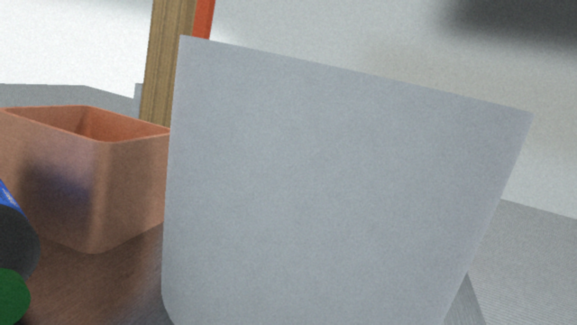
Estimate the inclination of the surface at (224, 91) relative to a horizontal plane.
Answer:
Approx. 89 degrees
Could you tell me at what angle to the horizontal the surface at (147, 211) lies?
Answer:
Approx. 90 degrees
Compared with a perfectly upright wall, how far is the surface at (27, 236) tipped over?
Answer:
Approx. 30 degrees
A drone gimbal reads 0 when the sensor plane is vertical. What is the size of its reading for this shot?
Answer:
Approx. 14 degrees
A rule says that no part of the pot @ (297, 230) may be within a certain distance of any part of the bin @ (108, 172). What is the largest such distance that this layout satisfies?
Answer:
Approx. 3.6 centimetres
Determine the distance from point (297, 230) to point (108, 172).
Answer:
Approx. 18.4 centimetres
